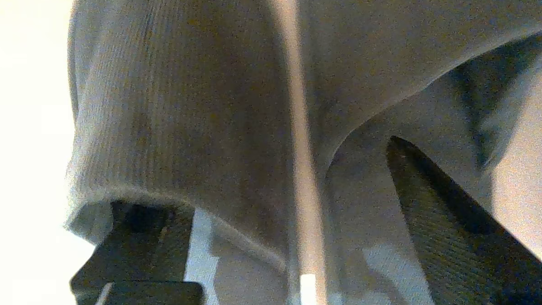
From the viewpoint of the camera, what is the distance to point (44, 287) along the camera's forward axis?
0.728ft

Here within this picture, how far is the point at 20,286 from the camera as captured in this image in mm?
221

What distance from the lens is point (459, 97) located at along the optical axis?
0.14 metres

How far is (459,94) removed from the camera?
13.9cm

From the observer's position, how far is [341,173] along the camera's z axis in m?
0.14

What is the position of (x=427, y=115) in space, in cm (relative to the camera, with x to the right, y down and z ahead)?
(7.4, -1.8, 13.7)

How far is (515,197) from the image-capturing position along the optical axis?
15.6cm

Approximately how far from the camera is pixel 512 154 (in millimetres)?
156

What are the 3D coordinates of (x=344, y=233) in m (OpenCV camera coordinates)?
(0.037, 0.040, 0.145)

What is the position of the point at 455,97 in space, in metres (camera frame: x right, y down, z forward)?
(0.089, -0.026, 0.139)

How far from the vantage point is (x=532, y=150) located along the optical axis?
155mm

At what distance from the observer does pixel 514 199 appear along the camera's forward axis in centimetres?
15.7
